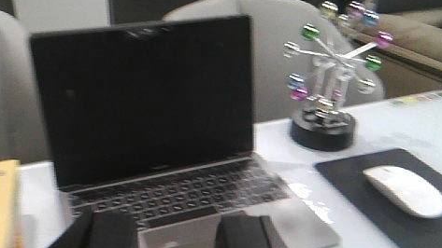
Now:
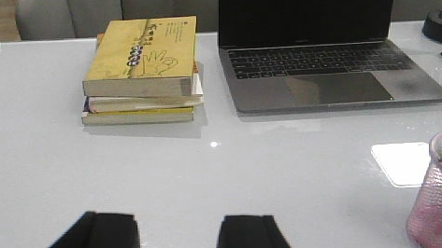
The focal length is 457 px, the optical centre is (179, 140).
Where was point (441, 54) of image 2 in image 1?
[315, 167]
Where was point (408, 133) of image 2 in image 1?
out of view
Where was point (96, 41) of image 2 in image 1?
out of view
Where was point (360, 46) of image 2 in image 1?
[227, 167]
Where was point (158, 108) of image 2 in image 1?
out of view
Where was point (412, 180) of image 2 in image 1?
out of view
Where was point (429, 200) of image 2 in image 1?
out of view
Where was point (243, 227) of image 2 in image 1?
on the gripper
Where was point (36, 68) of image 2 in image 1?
out of view
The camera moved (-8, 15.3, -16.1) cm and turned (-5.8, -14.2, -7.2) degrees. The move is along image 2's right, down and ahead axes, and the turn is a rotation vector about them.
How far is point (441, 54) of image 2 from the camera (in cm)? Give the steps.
Same point in image 1: (315, 167)
Lens distortion: small
With the camera's turn undone = (315, 167) rotated by (5.8, 14.2, 7.2) degrees = (448, 147)
Disparity in y = 147 − 54 = 93 px
Pixels from centre = 147 − 140 = 7 px
Depth = (focal length × move down − pixels from centre × move ahead) ÷ disparity = (457 × 15.3 − 7 × (-16.1)) ÷ 93 = (6992.1 − (-112.7)) ÷ 93 = 7104.8 ÷ 93 = 76.4 cm
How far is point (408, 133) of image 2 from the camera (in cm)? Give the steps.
Same point in image 1: out of view, so can't triangulate
Depth by eye ≈ 59.1 cm
